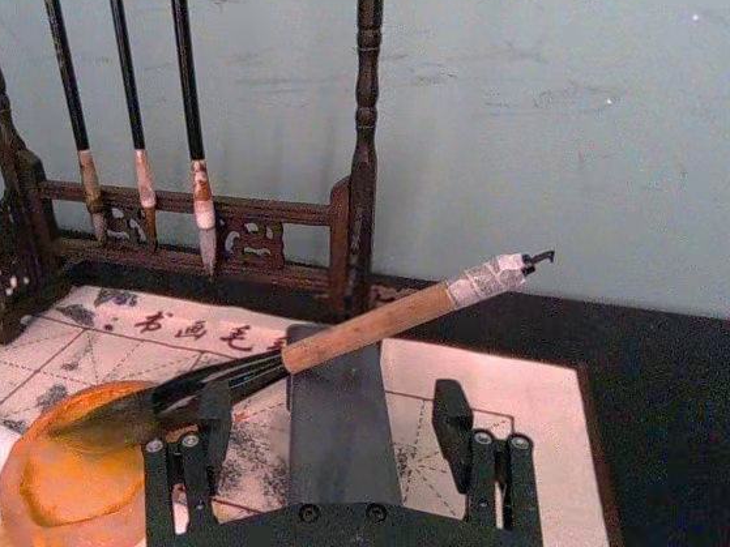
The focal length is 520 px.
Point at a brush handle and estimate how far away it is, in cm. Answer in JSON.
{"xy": [499, 276], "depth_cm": 20.9}
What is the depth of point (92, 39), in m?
0.448
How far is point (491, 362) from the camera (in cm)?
33.8
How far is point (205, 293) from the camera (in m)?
0.422
